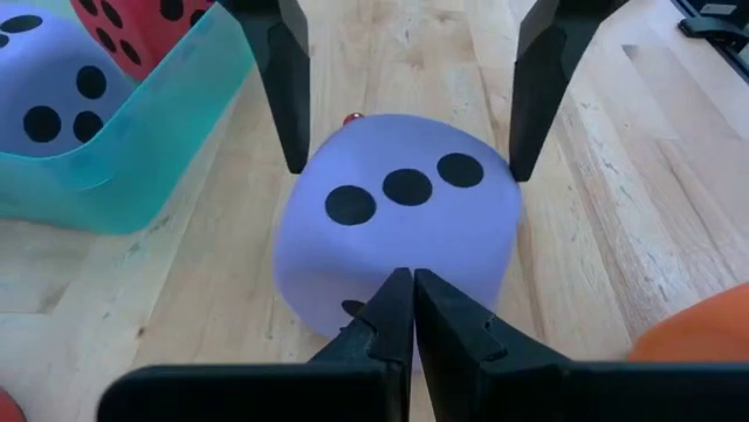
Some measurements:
Input: Please tell me how far I should go up or down in the gripper's frame to center on the red die. Measure in cm. Reply in plain English.
Output: I'd say 8.6cm up.
Input: The teal tray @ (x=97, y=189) is the target. How far do I shift sideways and vertically to align (cm)? Reply in plain English.
Output: Adjust 14.1cm to the left and 0.7cm up.
Input: Compared with the jaws, is the red die on the left or the right? Reply in plain English.
Output: For the red die, it's left.
Input: What distance separates the red die from the camera (cm)? Reply in plain English.
Output: Somewhere near 24.1cm.
Input: How far forward is the teal tray, measured from the fingertips along where the gripper points (cm)? Reply in plain English.
Output: That'd be 7.2cm.
